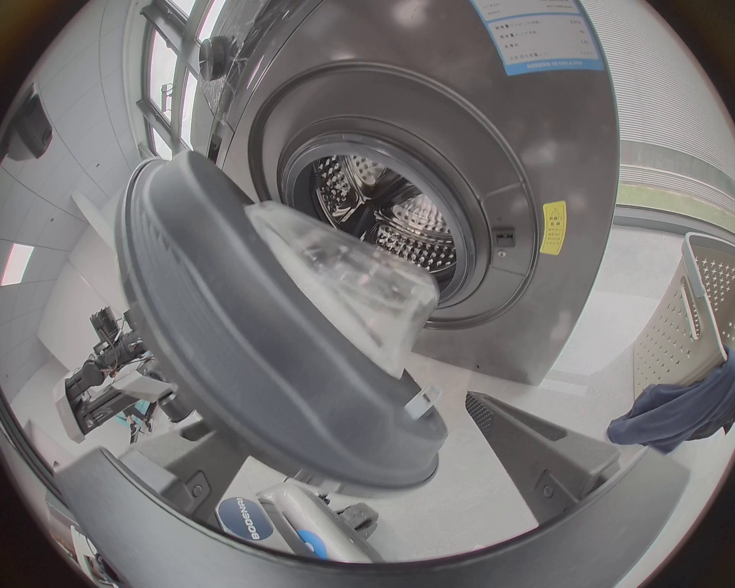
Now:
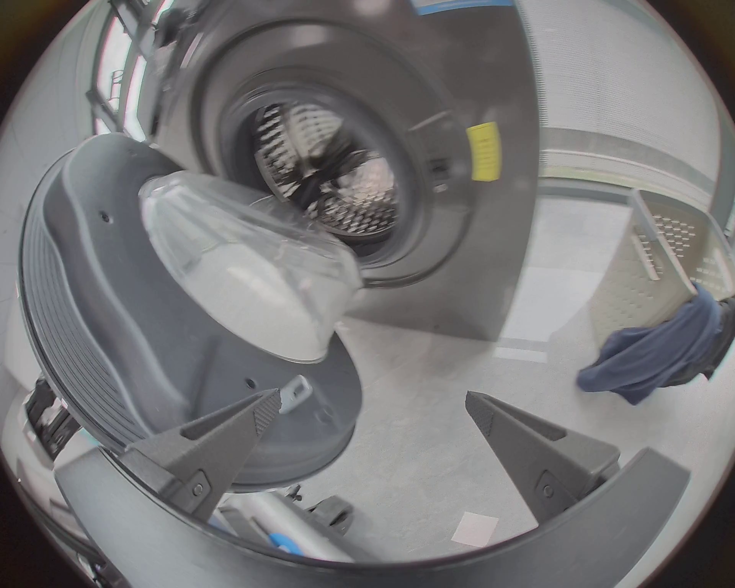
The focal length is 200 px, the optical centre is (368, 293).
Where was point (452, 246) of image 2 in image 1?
[506, 302]
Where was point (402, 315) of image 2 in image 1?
[445, 351]
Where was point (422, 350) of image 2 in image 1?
[461, 386]
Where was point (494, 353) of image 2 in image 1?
[533, 393]
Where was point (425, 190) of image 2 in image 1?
[489, 252]
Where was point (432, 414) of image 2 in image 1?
[461, 451]
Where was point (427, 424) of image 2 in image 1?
[455, 460]
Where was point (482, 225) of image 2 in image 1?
[539, 289]
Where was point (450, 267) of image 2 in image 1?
[501, 319]
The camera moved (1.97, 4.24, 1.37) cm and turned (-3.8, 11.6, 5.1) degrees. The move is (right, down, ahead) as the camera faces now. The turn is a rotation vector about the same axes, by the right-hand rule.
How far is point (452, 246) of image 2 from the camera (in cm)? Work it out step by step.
Match in image 1: (506, 302)
Lens distortion: too large to triangulate
Depth ~ 23.9 cm
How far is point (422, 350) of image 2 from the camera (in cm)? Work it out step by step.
Match in image 1: (461, 386)
Lens distortion: too large to triangulate
Depth ~ 53.1 cm
